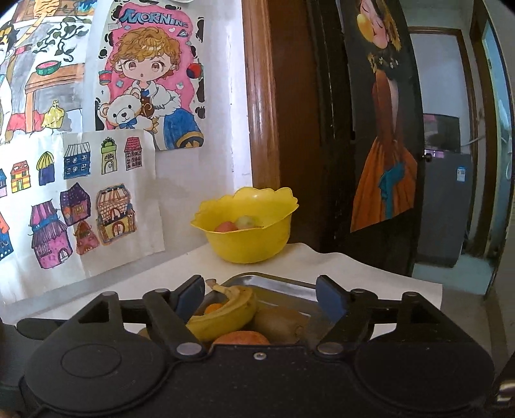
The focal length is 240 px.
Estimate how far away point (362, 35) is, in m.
0.657
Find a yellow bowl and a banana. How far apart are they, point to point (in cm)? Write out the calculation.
Yellow bowl: at (248, 234), depth ~ 40.3 cm
Banana: at (225, 315), depth ~ 24.1 cm
Difference across the image ~ 8.0 cm
Depth difference = 40.3 - 24.1 = 16.2 cm
Total distance = sqrt(difference across the image**2 + depth difference**2) = sqrt(8.0**2 + 16.2**2) = 18.1 cm
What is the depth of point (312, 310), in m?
0.316
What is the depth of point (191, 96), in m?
0.476
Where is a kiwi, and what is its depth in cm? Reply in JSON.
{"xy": [280, 323], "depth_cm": 24.8}
